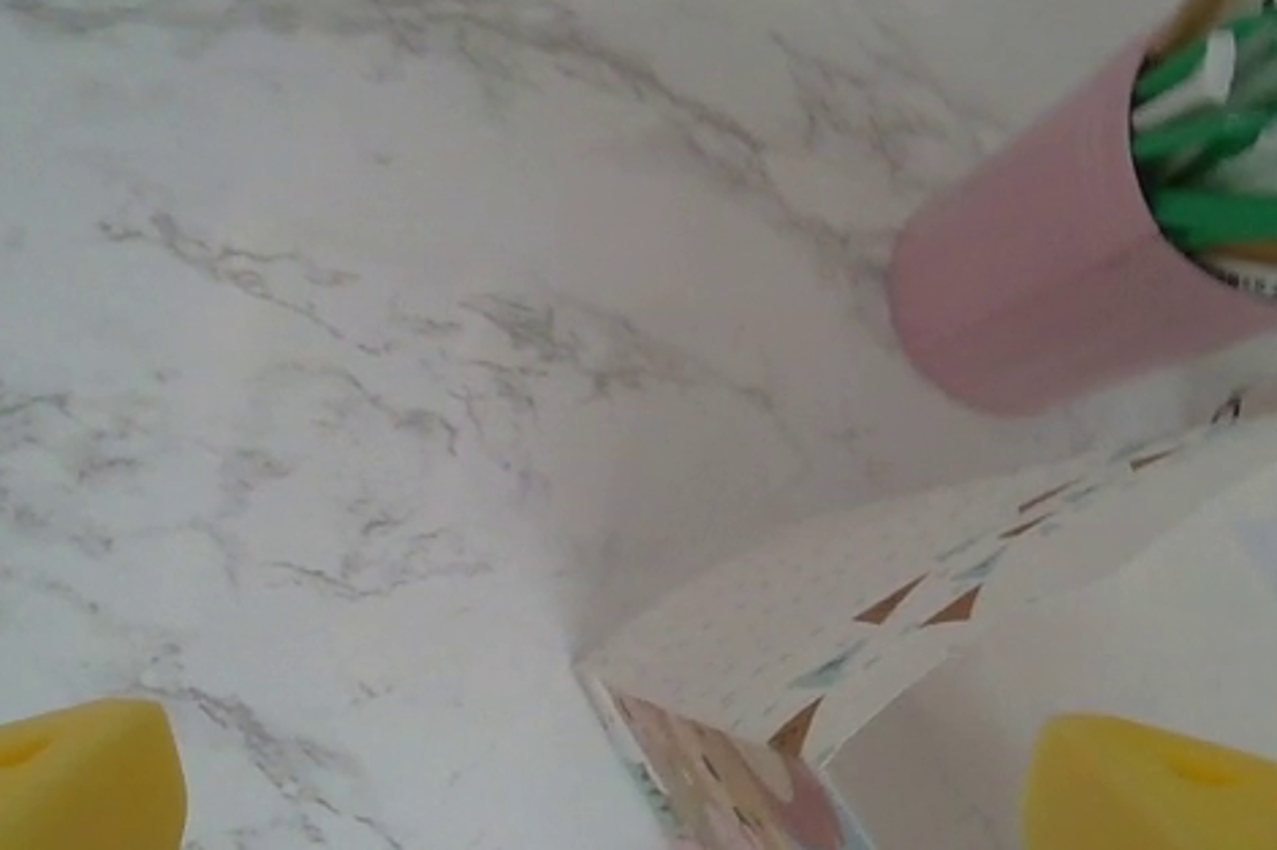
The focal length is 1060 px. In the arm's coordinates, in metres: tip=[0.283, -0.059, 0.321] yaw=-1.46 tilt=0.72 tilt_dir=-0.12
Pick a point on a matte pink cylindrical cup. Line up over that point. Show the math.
Matte pink cylindrical cup: pixel (1041, 289)
Spot straight below the gripper: (448, 667)
Error right in the image ≈ 0.189 m
Error up in the image ≈ 0.127 m
Image right, in the arm's axes = (cos(yaw), sin(yaw)) = (cos(-1.46), sin(-1.46)) = (0.111, -0.994)
Image up, in the arm's axes = (-sin(yaw), cos(yaw)) = (0.994, 0.111)
Move = error right × image right + error up × image up = 0.189 × (0.111, -0.994) + 0.127 × (0.994, 0.111) = (0.147, -0.174) m
Target = tip + move = (0.283, -0.059) + (0.147, -0.174) = (0.430, -0.233) m
Distance to move = √(0.147² + (-0.174)²) = 0.228 m
Lined up before the move (within 0.02 m)? 0.228 ≥ 0.02, so no
